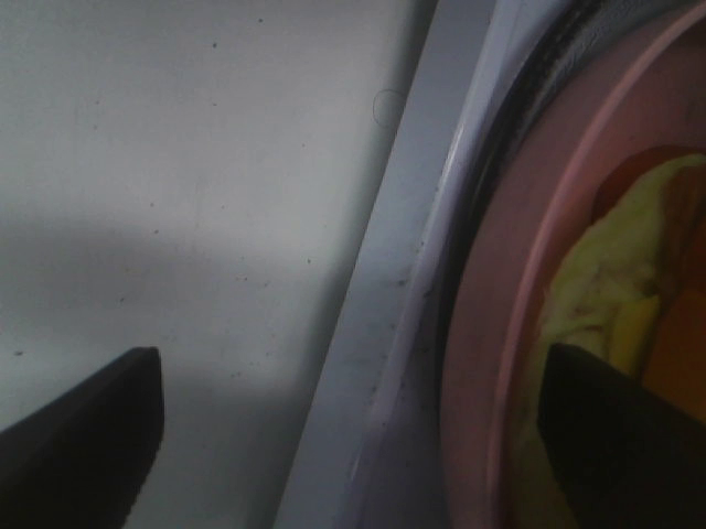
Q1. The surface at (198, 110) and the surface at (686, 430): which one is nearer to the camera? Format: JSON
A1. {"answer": "surface at (686, 430)"}

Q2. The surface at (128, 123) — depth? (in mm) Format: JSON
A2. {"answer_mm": 152}

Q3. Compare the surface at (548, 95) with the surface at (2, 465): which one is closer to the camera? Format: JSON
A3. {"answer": "surface at (2, 465)"}

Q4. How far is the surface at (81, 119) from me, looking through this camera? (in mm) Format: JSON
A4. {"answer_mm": 146}

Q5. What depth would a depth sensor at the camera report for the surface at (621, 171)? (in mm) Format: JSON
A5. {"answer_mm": 160}

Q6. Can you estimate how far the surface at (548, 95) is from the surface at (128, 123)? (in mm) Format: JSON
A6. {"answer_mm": 113}

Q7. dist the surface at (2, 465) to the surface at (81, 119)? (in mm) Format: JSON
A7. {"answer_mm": 99}

